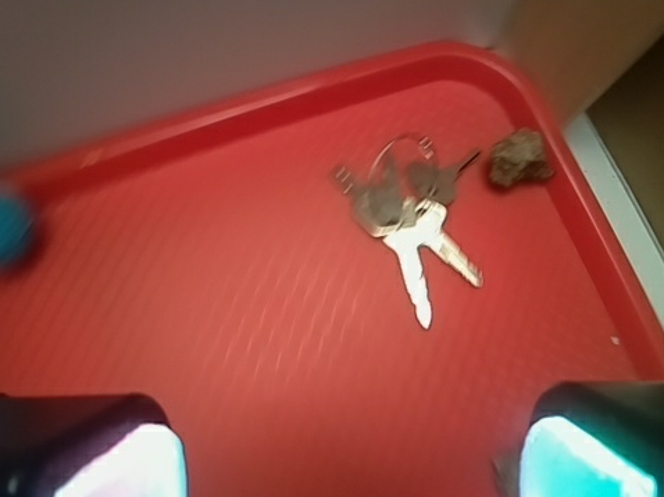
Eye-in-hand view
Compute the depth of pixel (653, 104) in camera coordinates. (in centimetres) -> 24.9 cm
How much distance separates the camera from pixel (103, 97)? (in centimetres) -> 24.2 cm
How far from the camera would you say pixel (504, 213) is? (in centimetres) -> 27.1 cm
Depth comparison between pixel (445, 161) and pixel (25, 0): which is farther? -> pixel (445, 161)
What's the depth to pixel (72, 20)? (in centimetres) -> 19.7 cm
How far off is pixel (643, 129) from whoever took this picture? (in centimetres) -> 26.0 cm
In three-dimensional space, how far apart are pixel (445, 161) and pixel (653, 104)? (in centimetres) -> 12.2 cm
